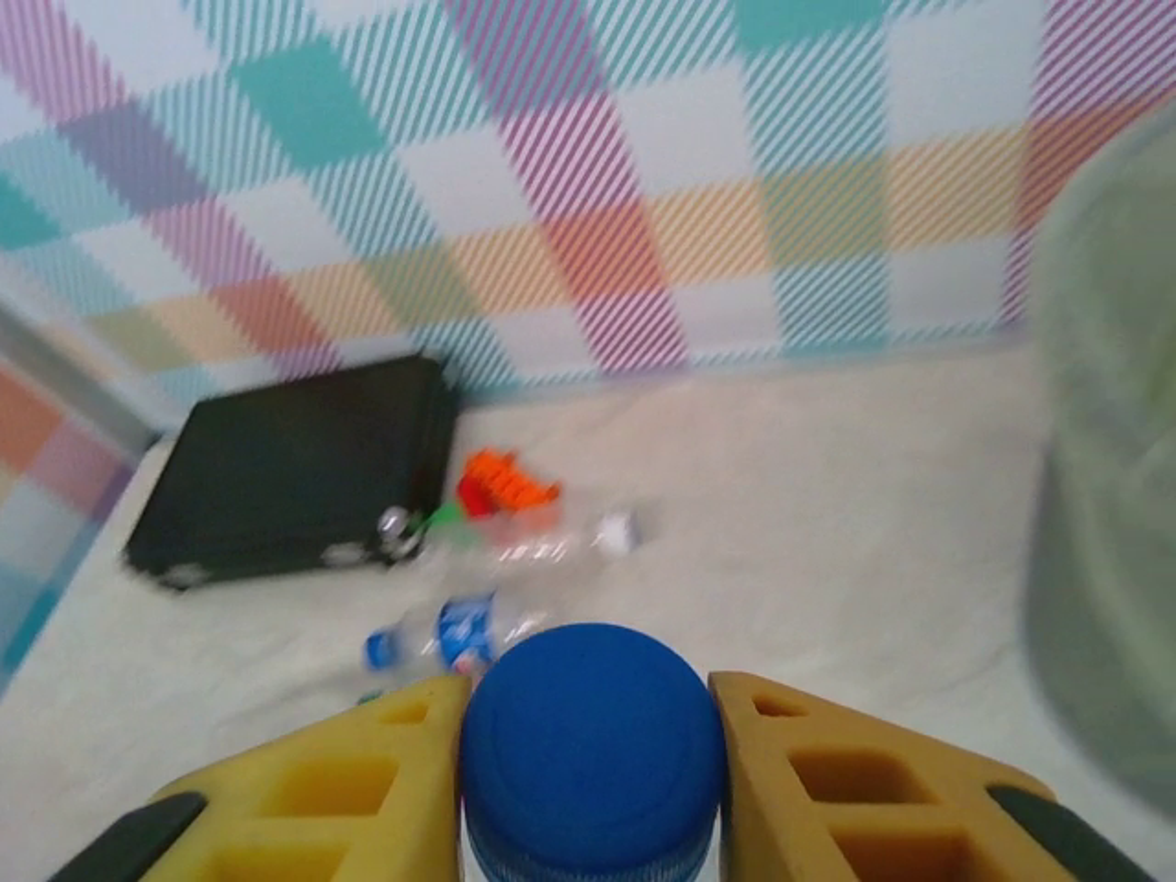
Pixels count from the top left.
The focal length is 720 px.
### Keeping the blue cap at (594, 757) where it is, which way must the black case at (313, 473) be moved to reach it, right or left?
Right

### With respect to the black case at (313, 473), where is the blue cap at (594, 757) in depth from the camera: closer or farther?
Closer

